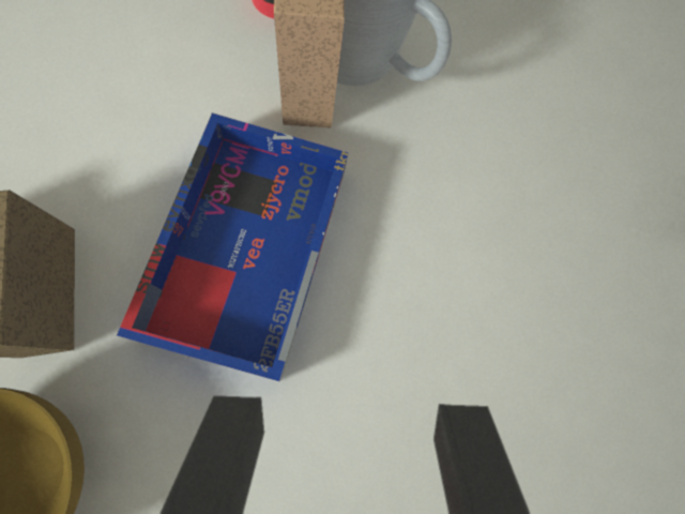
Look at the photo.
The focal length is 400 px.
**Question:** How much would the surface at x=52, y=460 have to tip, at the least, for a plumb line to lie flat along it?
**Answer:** 90 deg

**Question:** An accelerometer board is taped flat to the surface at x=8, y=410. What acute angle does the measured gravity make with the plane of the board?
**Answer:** 46 deg

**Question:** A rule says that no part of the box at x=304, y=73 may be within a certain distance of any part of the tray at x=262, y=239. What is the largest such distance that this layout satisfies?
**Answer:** 2.4 centimetres

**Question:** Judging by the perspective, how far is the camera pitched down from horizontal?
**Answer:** 74 deg

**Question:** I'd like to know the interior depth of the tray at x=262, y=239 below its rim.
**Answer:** 2.3 centimetres

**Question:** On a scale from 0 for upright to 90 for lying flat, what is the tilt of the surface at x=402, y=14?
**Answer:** 4 deg

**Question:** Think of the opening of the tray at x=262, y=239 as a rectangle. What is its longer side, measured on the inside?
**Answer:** 15.2 centimetres

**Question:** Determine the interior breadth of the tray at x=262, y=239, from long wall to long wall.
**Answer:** 9.0 centimetres

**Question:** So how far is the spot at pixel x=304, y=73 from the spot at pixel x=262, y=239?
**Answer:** 11.7 centimetres

